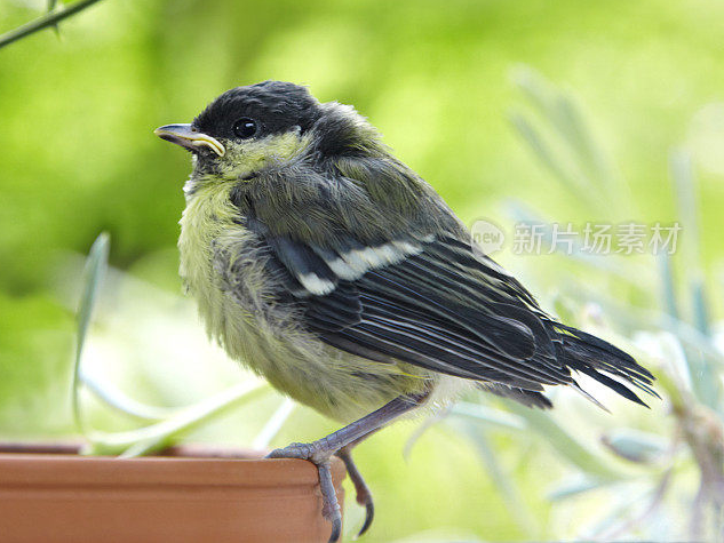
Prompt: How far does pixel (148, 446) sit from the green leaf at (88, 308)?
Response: I'd say 0.031 m.

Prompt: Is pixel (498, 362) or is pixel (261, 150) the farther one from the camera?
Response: Pixel (261, 150), I'd say.

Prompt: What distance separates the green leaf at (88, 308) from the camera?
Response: Approximately 0.212 m.

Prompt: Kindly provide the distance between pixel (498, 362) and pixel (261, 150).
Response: Roughly 0.068 m in a straight line.

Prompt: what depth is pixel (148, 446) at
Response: 0.226 m.

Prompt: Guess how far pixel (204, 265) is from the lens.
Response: Pixel (204, 265) sits about 0.220 m away.

